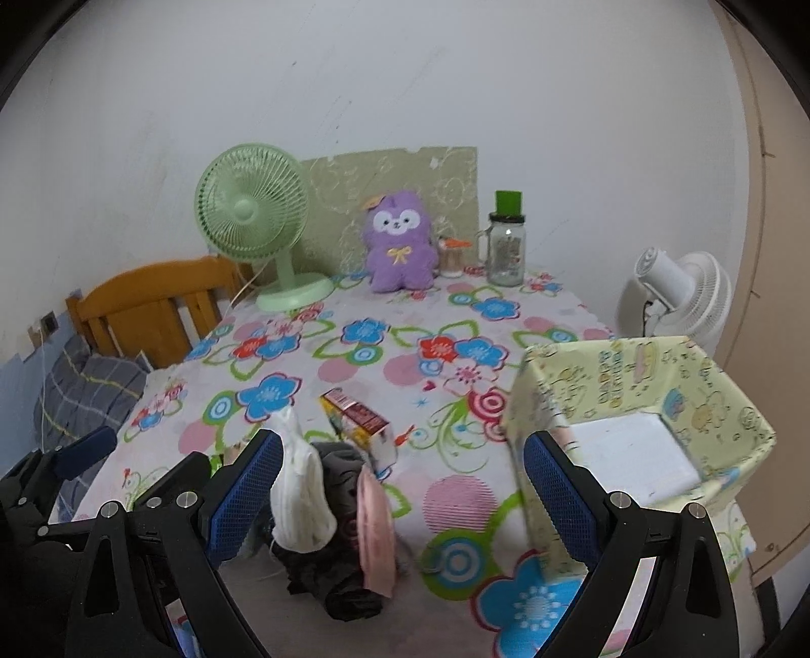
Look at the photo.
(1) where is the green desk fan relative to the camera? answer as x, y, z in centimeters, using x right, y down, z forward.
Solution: (-24.0, -23.0, 41.6)
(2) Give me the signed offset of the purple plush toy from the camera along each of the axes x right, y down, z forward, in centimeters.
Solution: (0.2, -16.3, 56.5)
